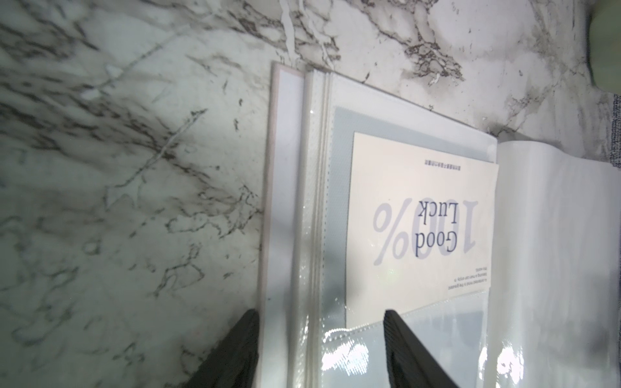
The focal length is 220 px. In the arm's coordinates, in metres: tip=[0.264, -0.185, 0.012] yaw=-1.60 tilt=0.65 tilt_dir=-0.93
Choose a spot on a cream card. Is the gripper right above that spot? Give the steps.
Cream card: at (421, 193)
Going straight down, the gripper lands at: (317, 320)
Offset right in the image ≈ 0.070 m
Offset up in the image ≈ 0.049 m
Image right, in the arm's axes = (cos(yaw), sin(yaw)) = (cos(-1.60), sin(-1.60)) = (-0.029, -1.000)
Image up, in the arm's axes = (-sin(yaw), cos(yaw)) = (1.000, -0.029)
Move = offset right × image right + offset up × image up = 0.070 × (-0.029, -1.000) + 0.049 × (1.000, -0.029) = (0.047, -0.071) m
Goal = tip + move = (0.264, -0.185) + (0.047, -0.071) = (0.311, -0.256) m
Distance to move = √(0.047² + (-0.071)²) = 0.085 m
Lined up (within 0.02 m)? 0.085 ≥ 0.02, so no
